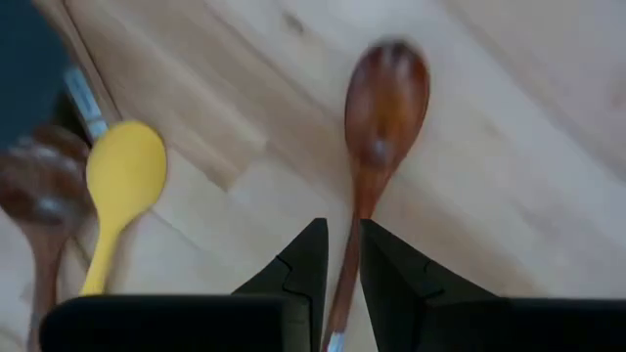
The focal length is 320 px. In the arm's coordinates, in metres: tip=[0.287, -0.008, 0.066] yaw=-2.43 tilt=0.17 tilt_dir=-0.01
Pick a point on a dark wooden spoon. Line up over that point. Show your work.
Dark wooden spoon: pixel (389, 83)
Spot straight below the gripper: (349, 177)
Error right in the picture ≈ 0.018 m
Error up in the picture ≈ 0.052 m
Picture right, in the arm's axes = (cos(yaw), sin(yaw)) = (cos(-2.43), sin(-2.43)) = (-0.757, -0.653)
Picture up, in the arm's axes = (-sin(yaw), cos(yaw)) = (0.653, -0.757)
Move = error right * picture right + error up * picture up = 0.018 * (-0.757, -0.653) + 0.052 * (0.653, -0.757) = (0.020, -0.051) m
Goal = tip + move = (0.287, -0.008) + (0.020, -0.051) = (0.307, -0.059) m
Distance to move = sqrt(0.020^2 + (-0.051)^2) = 0.055 m
Lined up before moving (within 0.02 m)? 0.055 >= 0.02, so no
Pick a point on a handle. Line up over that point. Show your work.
Handle: pixel (108, 238)
Spot straight below the gripper: (349, 177)
Error right in the picture ≈ -0.150 m
Error up in the picture ≈ -0.042 m
Picture right, in the arm's axes = (cos(yaw), sin(yaw)) = (cos(-2.43), sin(-2.43)) = (-0.757, -0.653)
Picture up, in the arm's axes = (-sin(yaw), cos(yaw)) = (0.653, -0.757)
Move = error right * picture right + error up * picture up = -0.150 * (-0.757, -0.653) + (-0.042) * (0.653, -0.757) = (0.086, 0.130) m
Goal = tip + move = (0.287, -0.008) + (0.086, 0.130) = (0.373, 0.122) m
Distance to move = sqrt(0.086^2 + 0.130^2) = 0.156 m
Lined up before moving (within 0.02 m)? 0.156 >= 0.02, so no
